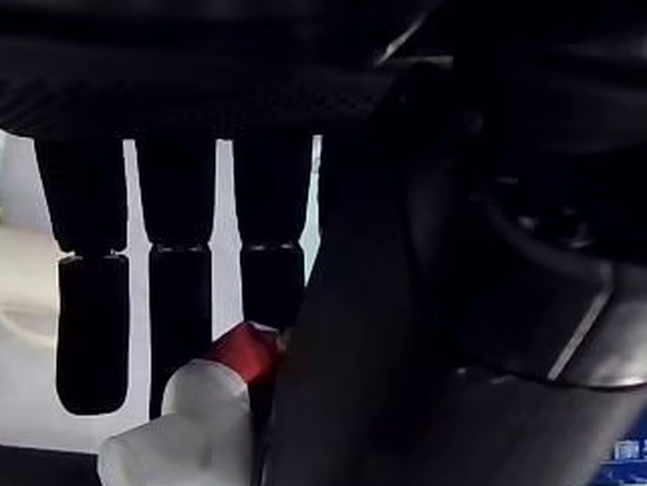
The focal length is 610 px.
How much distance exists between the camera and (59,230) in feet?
0.402

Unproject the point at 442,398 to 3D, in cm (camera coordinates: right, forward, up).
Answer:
(0.9, 4.6, -1.2)

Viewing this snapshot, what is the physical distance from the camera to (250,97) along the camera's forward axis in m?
0.068

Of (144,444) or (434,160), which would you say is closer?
(434,160)

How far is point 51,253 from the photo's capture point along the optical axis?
0.533m

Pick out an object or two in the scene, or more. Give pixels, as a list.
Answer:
- red ring (246, 353)

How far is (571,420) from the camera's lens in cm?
4.8

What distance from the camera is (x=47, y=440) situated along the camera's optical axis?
0.564 metres

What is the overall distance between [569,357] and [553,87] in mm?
22

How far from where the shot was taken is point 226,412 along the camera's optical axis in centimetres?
10.2

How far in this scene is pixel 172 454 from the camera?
3.74 inches

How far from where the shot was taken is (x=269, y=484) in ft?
0.238

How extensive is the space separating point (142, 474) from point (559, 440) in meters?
0.068

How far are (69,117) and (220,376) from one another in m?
0.052

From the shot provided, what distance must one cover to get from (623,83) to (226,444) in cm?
7.6

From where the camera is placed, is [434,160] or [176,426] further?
[176,426]

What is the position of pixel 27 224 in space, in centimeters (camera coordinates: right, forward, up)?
(-27.3, 54.9, 1.6)
